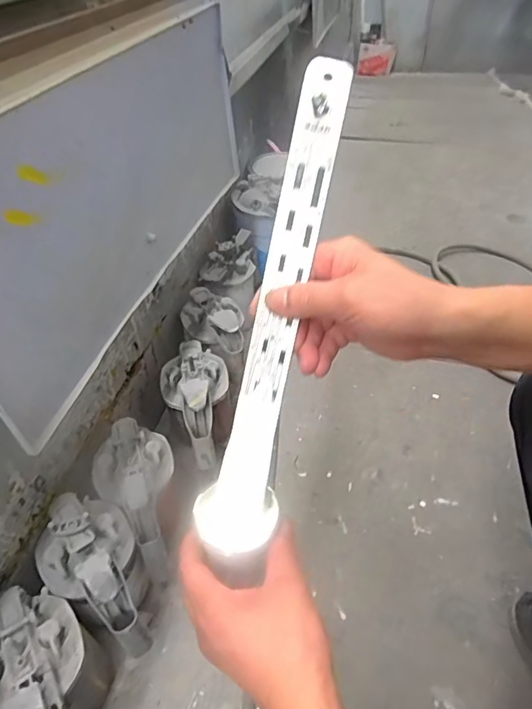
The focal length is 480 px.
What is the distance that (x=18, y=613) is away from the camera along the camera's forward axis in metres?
0.514

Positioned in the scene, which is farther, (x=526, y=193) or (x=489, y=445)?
(x=526, y=193)

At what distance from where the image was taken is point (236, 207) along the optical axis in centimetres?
108.6

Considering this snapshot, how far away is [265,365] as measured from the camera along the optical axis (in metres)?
0.353

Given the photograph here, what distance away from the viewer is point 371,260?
32.1cm

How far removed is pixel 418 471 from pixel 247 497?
529 millimetres

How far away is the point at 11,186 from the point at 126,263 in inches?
8.11

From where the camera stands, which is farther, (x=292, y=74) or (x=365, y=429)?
(x=292, y=74)

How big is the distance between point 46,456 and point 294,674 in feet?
1.409

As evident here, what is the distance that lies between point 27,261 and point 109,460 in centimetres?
31.6

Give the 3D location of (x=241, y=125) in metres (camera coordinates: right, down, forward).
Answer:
(-0.062, -0.584, 1.216)

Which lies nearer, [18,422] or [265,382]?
[265,382]

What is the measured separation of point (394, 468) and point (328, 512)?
13.6 centimetres

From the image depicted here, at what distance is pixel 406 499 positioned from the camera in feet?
2.539

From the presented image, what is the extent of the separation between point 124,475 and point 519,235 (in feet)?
4.284

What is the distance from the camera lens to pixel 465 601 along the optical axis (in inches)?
26.10

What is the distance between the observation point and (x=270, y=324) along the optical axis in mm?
347

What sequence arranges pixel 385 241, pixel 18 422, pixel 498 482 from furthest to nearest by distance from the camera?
pixel 385 241
pixel 498 482
pixel 18 422

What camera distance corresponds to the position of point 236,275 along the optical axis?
0.986 m

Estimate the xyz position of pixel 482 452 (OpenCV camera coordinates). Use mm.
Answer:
(374, 170, 824)

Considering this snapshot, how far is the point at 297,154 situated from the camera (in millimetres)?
332

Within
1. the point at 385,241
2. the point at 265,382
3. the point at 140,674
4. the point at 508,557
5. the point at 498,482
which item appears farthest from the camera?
the point at 385,241

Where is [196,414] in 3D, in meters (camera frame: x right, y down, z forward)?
(-0.103, 0.089, 0.709)
